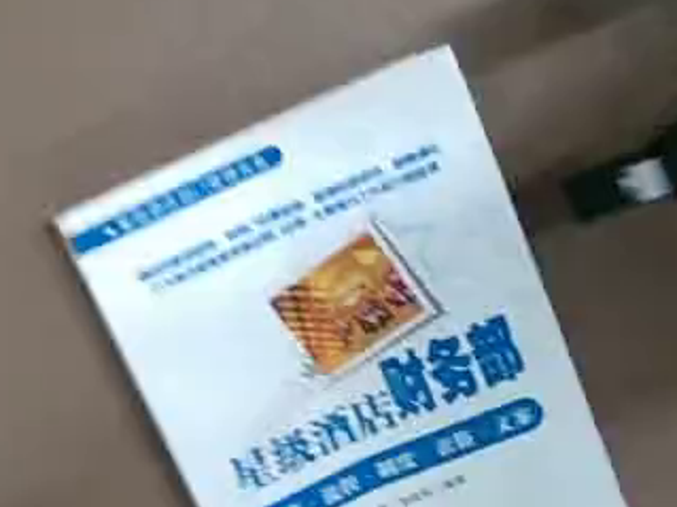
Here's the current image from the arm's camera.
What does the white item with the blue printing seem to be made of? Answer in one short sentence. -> It seems to be made of paper.
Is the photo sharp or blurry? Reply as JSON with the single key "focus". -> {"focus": "blurry"}
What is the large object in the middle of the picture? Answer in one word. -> Book
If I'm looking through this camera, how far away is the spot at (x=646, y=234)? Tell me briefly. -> The spot at (x=646, y=234) sits 439 millimeters from the camera.
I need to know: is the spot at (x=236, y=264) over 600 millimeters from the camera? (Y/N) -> N
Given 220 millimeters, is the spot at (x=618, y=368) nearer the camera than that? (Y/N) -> N
